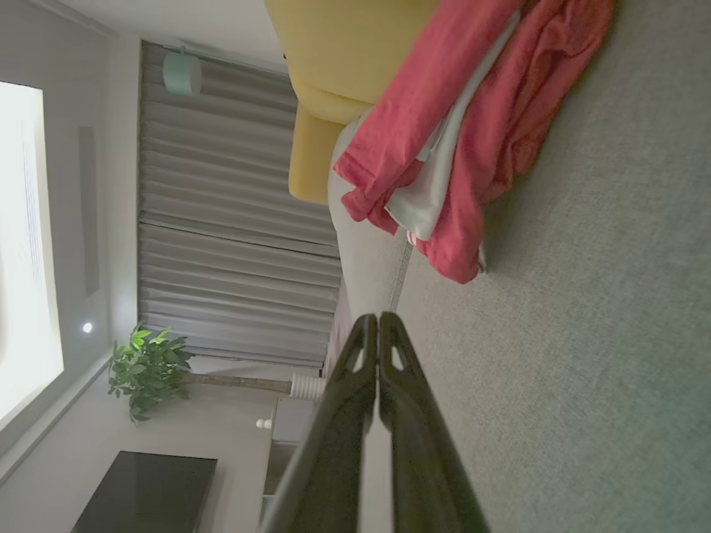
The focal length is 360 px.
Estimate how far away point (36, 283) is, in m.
2.545
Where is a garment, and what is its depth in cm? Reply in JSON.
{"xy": [415, 204], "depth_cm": 21.2}
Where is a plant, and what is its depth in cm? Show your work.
Pixel: (148, 361)
Opposite edges: (145, 420), (152, 337)
Span in pixels = √((152 − 145)² + (420 − 337)²) = 83 px
Real span ≈ 71.5 cm
Distance from the camera = focal length × real span / span in pixels = 360 × 71.5 / 83 = 310.1 cm
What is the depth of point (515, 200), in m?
0.205
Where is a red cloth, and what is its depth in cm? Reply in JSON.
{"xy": [546, 54], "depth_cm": 16.5}
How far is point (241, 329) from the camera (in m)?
3.989
